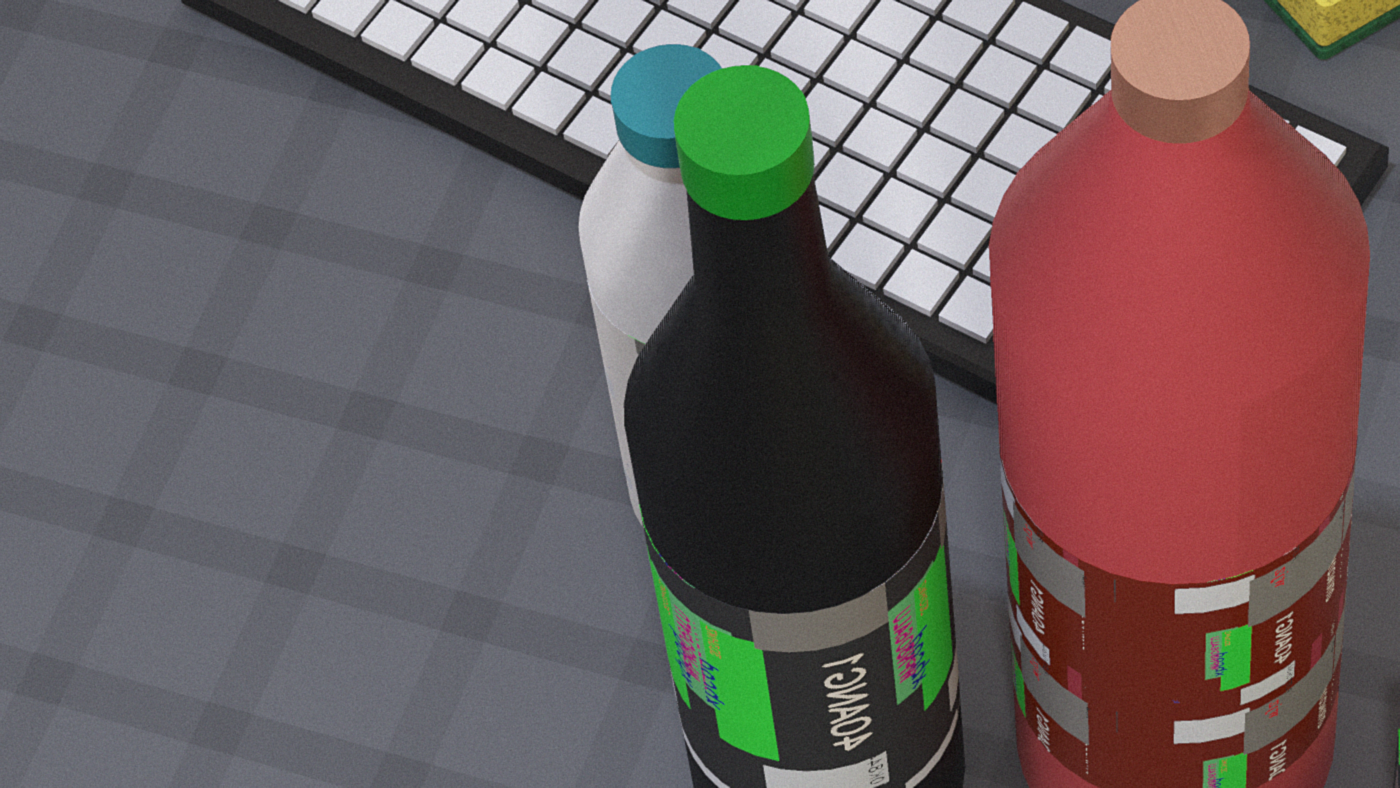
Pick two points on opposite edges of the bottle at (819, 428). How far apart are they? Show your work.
Actual size ≈ 7.4 cm
Edge pixels: (628, 444), (937, 419)
Size in pixels = √((937 - 628)² + (444 - 419)²) = 310 px
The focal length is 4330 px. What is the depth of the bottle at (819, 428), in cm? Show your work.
Distance from the camera = focal length · actual size / size in pixels = 4330 · 7.4 / 310 = 103.4 cm
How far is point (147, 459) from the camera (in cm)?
127.7
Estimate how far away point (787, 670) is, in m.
1.08
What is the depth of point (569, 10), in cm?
133.3
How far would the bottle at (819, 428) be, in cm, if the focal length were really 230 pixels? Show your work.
Distance from the camera = focal length · actual size / size in pixels = 230 · 7.4 / 310 = 5.5 cm
